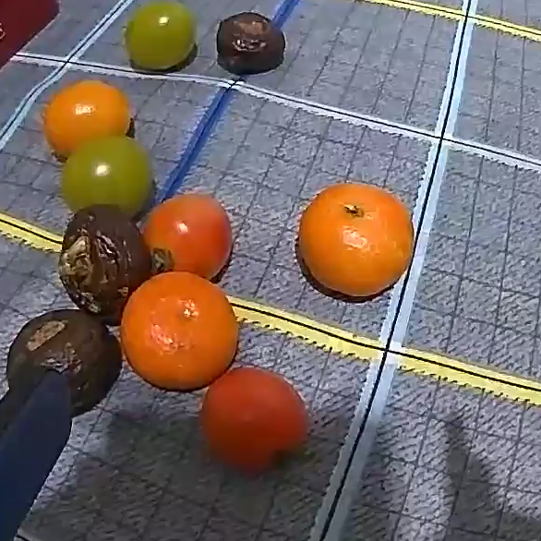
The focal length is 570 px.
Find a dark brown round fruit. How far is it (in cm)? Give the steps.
Pixel: (248, 42)
Opposite edges: (216, 46), (285, 38)
Apparent span = √((285 - 216)² + (46 - 38)²) = 69 px
Physical span ≈ 3.5 cm
Distance from the camera = focal length × physical span / apparent span = 570 × 3.5 / 69 = 28.9 cm
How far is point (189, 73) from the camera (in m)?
0.285
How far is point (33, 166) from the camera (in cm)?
24.5
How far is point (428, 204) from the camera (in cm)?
23.1
